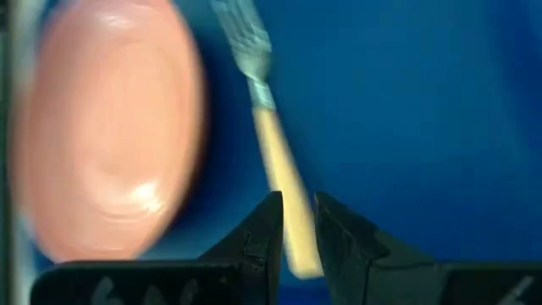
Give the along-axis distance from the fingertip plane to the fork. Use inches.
2.2 inches.

